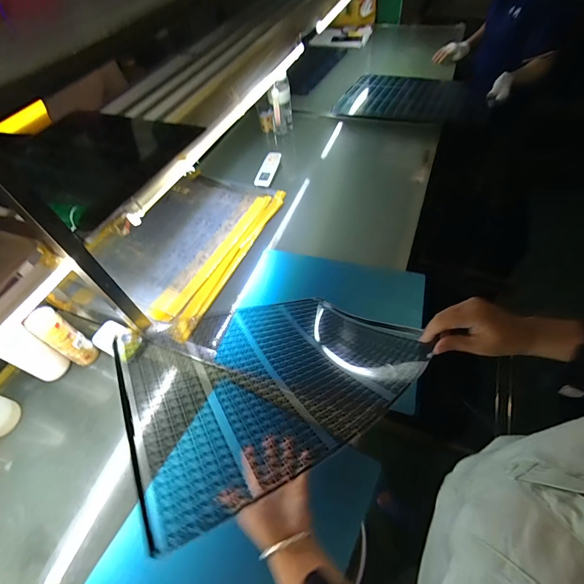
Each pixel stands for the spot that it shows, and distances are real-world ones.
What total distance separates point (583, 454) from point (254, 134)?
1.282 metres

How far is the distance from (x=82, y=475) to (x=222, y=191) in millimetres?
806

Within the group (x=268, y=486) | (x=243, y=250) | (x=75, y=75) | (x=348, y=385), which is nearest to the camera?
(x=268, y=486)

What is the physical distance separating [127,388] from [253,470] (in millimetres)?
212

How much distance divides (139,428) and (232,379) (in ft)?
0.459

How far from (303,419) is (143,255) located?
687 millimetres

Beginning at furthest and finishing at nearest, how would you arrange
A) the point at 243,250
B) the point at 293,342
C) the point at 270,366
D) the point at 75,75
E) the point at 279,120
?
the point at 75,75
the point at 279,120
the point at 243,250
the point at 293,342
the point at 270,366

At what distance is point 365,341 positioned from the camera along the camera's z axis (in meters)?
0.563

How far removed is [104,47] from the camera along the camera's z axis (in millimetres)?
1299

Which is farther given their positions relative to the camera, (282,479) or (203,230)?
(203,230)

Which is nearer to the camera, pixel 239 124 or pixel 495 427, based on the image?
pixel 495 427

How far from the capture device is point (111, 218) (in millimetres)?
570

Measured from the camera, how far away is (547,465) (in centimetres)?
24.5

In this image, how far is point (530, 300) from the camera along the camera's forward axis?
808 mm

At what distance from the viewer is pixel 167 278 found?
0.836 metres

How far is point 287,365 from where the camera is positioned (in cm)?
53.7

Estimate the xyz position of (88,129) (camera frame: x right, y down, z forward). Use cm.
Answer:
(-40.1, -32.0, 63.6)

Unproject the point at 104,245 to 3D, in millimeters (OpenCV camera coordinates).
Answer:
(-501, -123, 862)

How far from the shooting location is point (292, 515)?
1.459 ft

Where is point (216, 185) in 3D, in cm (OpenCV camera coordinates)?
(-24.8, -35.0, 106.2)

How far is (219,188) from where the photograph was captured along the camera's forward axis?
104.7cm

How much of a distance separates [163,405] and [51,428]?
0.463m

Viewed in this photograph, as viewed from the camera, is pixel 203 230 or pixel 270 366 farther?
pixel 203 230
